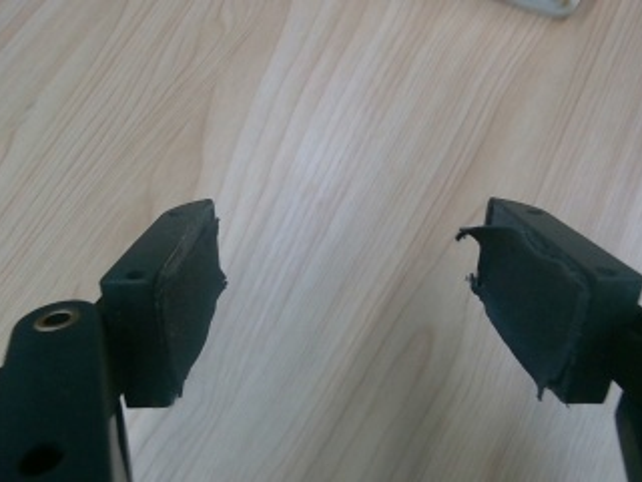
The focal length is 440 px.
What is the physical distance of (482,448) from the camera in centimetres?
12.7

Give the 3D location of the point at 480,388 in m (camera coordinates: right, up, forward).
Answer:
(0.049, -0.045, 0.133)

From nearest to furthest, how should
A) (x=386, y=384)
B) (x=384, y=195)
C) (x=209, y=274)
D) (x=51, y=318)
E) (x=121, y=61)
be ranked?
1. (x=51, y=318)
2. (x=209, y=274)
3. (x=386, y=384)
4. (x=384, y=195)
5. (x=121, y=61)

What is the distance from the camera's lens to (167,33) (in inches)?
9.04

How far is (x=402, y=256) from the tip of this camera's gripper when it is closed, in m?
0.047

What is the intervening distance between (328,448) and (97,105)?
0.642ft

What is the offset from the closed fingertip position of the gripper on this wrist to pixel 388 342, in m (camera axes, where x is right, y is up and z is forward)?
(0.012, -0.031, 0.032)

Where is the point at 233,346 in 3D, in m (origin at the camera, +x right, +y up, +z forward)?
(-0.031, -0.038, 0.155)

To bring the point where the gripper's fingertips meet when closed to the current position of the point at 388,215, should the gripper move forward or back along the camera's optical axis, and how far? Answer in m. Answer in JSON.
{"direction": "forward", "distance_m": 0.050}

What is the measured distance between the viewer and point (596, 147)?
0.505ft

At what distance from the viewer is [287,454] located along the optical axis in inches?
5.42

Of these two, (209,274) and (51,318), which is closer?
(51,318)

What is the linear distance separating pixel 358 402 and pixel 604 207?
0.344 feet

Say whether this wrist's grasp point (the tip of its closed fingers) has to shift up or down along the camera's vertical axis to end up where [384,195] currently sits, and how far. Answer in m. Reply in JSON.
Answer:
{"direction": "up", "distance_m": 0.019}

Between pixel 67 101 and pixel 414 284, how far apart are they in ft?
0.661

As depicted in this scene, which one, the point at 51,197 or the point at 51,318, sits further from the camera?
the point at 51,197

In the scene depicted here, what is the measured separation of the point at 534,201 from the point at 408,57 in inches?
3.29

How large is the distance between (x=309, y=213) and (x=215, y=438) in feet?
0.282

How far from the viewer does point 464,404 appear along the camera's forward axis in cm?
13.2

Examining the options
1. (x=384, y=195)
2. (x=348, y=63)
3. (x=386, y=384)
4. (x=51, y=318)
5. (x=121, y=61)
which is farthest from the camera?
(x=121, y=61)

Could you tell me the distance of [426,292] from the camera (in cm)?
14.8

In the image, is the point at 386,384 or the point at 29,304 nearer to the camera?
the point at 386,384

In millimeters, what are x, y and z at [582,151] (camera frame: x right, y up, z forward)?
(94, 32, 155)

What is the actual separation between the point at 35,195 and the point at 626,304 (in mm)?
232

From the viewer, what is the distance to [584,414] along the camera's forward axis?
0.125m

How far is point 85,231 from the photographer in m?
0.190

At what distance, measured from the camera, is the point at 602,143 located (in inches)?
6.07
